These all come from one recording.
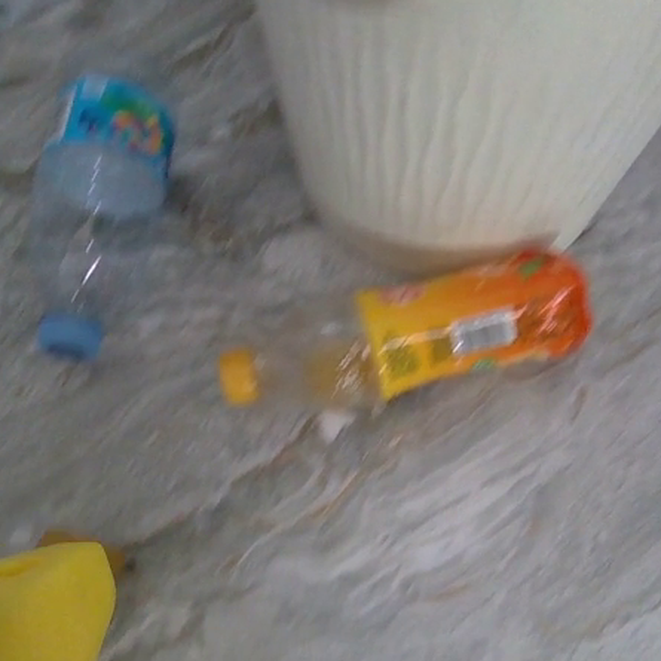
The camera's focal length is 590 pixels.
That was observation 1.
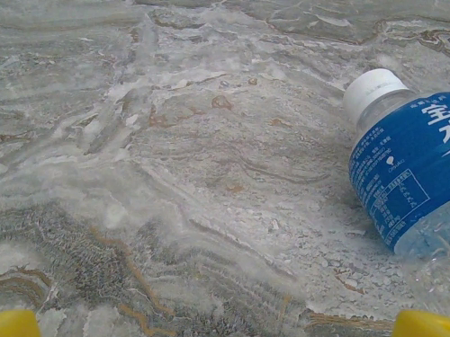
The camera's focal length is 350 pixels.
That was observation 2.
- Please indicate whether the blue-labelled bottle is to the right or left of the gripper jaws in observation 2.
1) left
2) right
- 2
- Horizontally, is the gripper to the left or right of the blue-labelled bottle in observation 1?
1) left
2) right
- 2
